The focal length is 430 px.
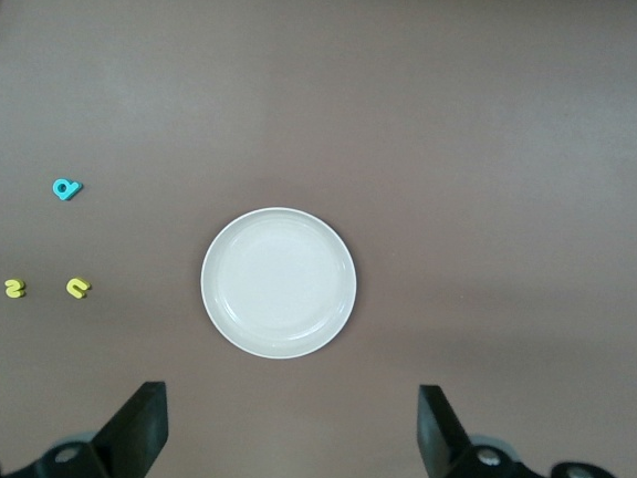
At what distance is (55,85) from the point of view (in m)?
0.543

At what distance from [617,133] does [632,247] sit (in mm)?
150

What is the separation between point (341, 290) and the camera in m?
0.557

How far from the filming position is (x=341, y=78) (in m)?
0.532

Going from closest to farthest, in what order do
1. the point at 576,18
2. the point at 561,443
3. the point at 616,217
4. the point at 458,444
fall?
the point at 458,444
the point at 576,18
the point at 616,217
the point at 561,443

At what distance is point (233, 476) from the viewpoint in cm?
61.4

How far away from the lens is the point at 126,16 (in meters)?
0.528

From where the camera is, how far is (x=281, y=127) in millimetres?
542

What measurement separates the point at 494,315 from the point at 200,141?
0.450 meters

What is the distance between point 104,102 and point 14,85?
0.116 meters

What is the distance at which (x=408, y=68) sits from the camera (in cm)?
52.8

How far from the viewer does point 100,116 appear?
21.52 inches

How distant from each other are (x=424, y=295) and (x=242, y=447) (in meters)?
0.335

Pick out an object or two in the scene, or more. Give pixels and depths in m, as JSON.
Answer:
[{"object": "beige plate", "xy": [278, 282], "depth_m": 0.565}]

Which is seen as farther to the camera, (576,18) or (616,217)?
(616,217)

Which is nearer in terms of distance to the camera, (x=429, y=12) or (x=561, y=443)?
(x=429, y=12)

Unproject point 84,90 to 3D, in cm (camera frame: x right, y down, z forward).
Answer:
(-29.7, -18.9, 54.2)

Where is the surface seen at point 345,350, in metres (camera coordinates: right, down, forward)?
(0.037, 0.151, 0.582)
